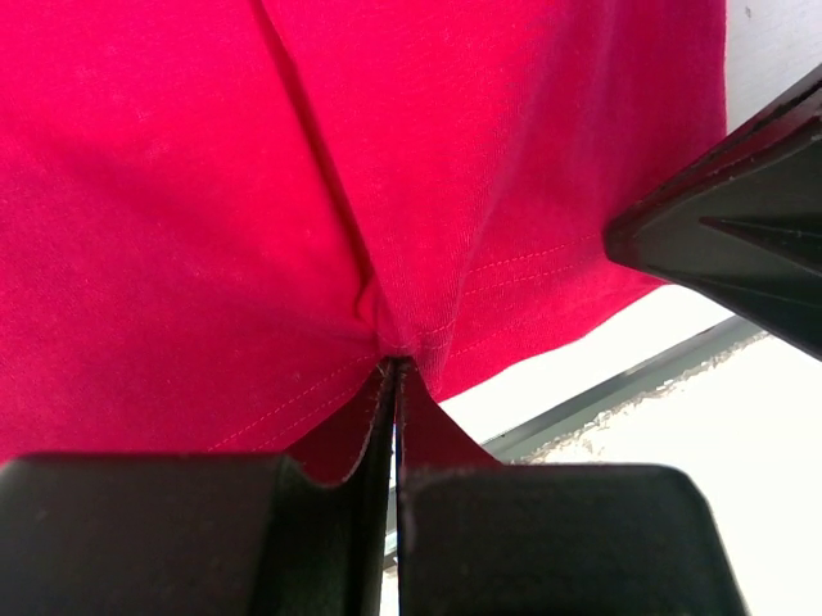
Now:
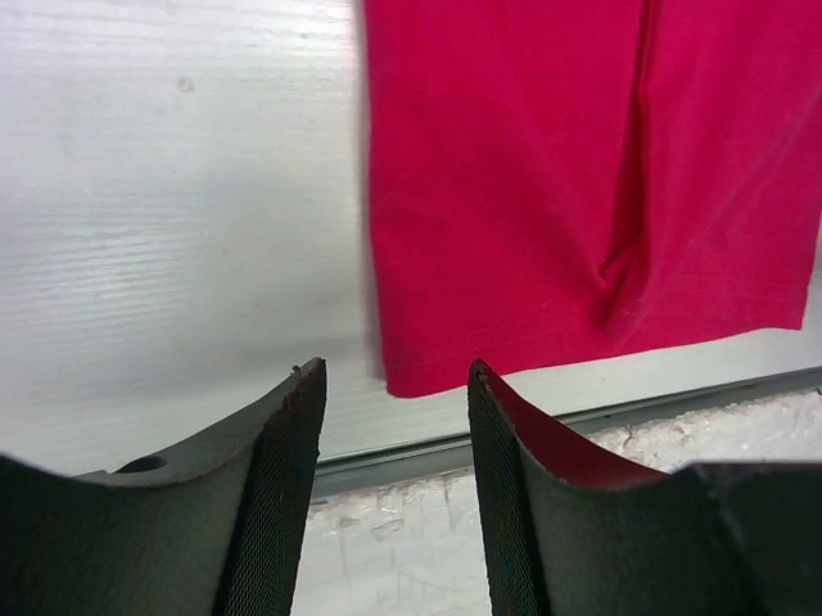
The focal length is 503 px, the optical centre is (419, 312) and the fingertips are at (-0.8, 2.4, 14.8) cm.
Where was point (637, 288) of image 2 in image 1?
[390, 332]
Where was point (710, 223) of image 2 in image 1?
[500, 188]
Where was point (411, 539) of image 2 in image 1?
out of view
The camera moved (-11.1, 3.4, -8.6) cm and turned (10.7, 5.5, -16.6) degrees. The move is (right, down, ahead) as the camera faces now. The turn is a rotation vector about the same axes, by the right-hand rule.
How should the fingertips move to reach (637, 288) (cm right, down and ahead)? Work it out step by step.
Match in image 1: (390, 332)
Lens distortion: small
Without the rotation = (390, 332) rotated by (-10.7, -5.5, 16.6) degrees = (322, 411)
Disparity in x = 322 - 637 = -315 px
Pixels from centre = 322 - 419 = -97 px
Depth = (focal length × move right - pixels from centre × move ahead) / disparity = (503 × (-11.1) - (-97) × (-8.6)) / (-315) = (-5583.3 - 834.2) / (-315) = -6417.5 / (-315) = 20.4 cm
Right of the camera = (x - centre x) × depth / focal length = (637 - 419) × 20.4 / 503 = 8.8 cm
Down from the camera = (y - centre y) × depth / focal length = (288 - 312) × 20.4 / 503 = -1.0 cm
From the fingertips = (right, down, depth) - fingertips = (8.8, -1.0, 20.4) - (-0.8, 2.4, 14.8) = (9.6, -3.4, 5.6) cm
Between the fingers? no
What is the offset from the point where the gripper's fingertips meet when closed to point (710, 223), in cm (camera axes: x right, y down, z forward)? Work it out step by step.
Match in image 1: (500, 188)
Lens distortion: small
Without the rotation = (500, 188) rotated by (-10.7, -5.5, 16.6) degrees = (468, 304)
Disparity in x = 468 - 710 = -242 px
Pixels from centre = 468 - 419 = 49 px
Depth = (focal length × move right - pixels from centre × move ahead) / disparity = (503 × (-11.1) - 49 × (-8.6)) / (-242) = (-5583.3 - (-421.4)) / (-242) = -5161.9 / (-242) = 21.3 cm
Right of the camera ≈ 12.5 cm
Down from the camera ≈ -3.8 cm
From the fingertips = (right, down, depth) - fingertips = (12.5, -3.8, 21.3) - (-0.8, 2.4, 14.8) = (13.3, -6.2, 6.5) cm
Between the fingers? no
